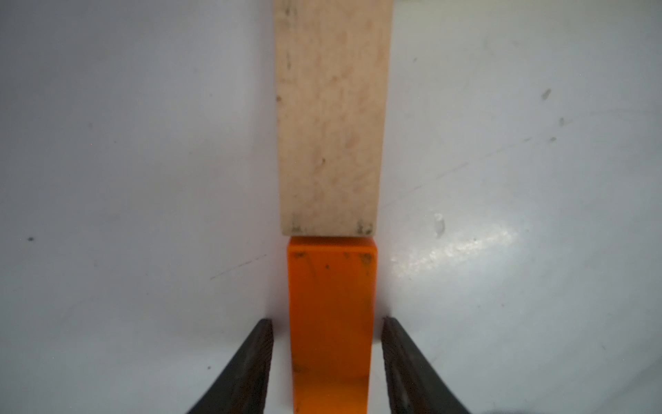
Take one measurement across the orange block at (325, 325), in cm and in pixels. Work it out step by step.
Physical span: about 2.8 cm
Edges: (289, 325), (373, 325)
Span in pixels = 373 - 289 = 84 px
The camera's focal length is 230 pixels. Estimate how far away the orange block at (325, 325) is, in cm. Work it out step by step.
Distance from the camera = focal length * physical span / span in pixels = 230 * 2.8 / 84 = 7.7 cm
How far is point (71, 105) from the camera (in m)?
0.07
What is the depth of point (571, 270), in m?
0.09
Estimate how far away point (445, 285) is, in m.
0.09
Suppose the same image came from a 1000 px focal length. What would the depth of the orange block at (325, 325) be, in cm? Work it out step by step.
Distance from the camera = focal length * physical span / span in pixels = 1000 * 2.8 / 84 = 33.3 cm
